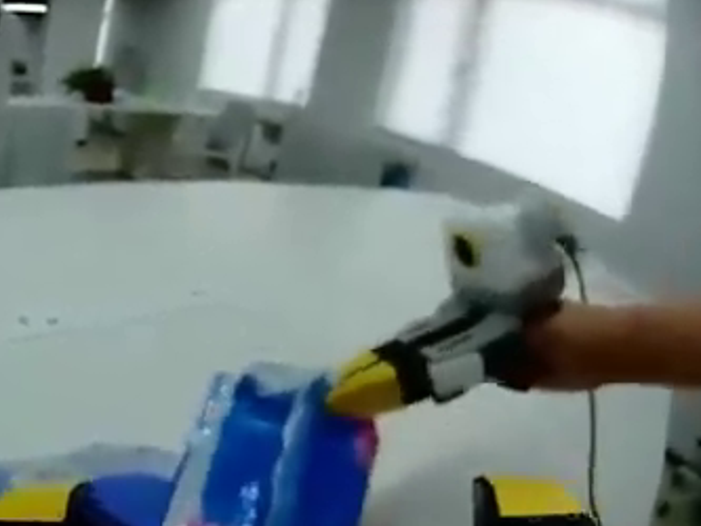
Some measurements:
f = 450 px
In three-dimensional space, how far apart are pixel (x=335, y=158) and pixel (x=247, y=453)? Roughly is fine. -> 2.1 m
Please give distance of pixel (x=312, y=15) from pixel (x=527, y=87). Roughly is fine. -> 1.8 m
Depth of pixel (x=299, y=11) from the viewer? Roughly is fine. -> 3.2 m
Could you estimate how far pixel (x=527, y=87) is from the camera? Roughly is fine. -> 2.2 m
